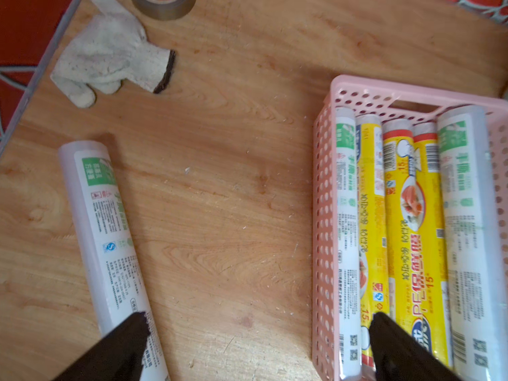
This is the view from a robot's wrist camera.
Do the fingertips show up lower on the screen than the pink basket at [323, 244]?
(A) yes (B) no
(A) yes

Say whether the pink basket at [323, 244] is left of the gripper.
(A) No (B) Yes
(A) No

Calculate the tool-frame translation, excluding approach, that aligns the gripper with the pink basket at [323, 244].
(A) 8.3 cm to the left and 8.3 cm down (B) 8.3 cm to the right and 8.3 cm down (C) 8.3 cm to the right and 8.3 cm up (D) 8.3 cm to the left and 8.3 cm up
(B) 8.3 cm to the right and 8.3 cm down

